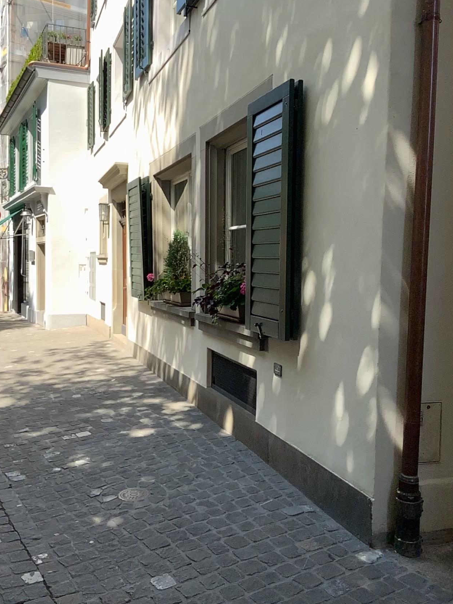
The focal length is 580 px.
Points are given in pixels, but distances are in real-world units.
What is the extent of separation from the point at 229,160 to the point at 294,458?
2418 mm

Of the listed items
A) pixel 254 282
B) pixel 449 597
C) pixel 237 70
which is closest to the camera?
pixel 449 597

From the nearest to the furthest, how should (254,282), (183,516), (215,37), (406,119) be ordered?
(406,119) → (183,516) → (254,282) → (215,37)

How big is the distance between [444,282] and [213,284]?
2.21 meters

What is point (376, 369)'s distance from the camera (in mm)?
2830

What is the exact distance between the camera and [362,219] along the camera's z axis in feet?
9.41

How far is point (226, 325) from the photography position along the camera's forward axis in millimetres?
4550

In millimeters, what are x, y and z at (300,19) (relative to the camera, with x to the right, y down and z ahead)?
(436, -1674, 3396)

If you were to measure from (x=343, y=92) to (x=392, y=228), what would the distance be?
0.81m

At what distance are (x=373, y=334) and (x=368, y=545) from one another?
3.33ft

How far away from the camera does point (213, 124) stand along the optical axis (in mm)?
4804

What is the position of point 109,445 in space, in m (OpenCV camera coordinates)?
(-0.86, 1.06, 4.33)

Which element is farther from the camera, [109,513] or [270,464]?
[270,464]

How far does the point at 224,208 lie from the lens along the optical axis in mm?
4777

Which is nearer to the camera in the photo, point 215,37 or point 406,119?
point 406,119

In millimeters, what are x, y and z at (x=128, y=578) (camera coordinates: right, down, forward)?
(-432, 1223, 2602)

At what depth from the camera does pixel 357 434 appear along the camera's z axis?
2.96 m

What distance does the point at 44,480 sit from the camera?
371cm

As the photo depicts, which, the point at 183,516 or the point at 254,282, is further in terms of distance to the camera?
the point at 254,282

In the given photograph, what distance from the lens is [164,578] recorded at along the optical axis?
259 centimetres

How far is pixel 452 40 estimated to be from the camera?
2.71 metres

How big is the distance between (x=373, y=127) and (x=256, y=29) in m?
1.70

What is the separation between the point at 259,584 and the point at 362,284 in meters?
1.45
